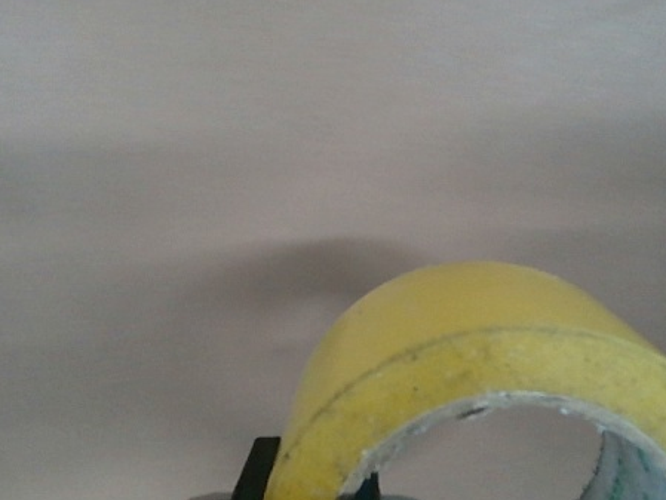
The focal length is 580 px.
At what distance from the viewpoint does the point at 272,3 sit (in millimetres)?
217

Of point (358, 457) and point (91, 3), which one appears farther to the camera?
point (91, 3)

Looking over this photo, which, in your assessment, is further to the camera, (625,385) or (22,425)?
(22,425)

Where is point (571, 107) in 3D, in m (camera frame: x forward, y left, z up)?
(0.230, -0.096, 0.057)

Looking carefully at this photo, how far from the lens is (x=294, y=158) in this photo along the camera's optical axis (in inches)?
9.10

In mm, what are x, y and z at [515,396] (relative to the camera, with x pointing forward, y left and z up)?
(112, -36, -29)

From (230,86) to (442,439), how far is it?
0.182 metres

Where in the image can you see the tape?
(522, 407)

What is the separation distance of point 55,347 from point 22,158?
0.264ft

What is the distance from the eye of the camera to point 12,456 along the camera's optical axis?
26.0 centimetres

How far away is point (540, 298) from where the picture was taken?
125mm

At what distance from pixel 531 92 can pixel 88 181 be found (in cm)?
17.9

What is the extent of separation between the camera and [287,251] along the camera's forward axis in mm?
241

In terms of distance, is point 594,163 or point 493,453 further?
point 493,453

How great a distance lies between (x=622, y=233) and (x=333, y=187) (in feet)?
0.413

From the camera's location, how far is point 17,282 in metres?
0.240

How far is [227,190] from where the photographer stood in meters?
0.234

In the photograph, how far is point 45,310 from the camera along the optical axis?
0.799ft
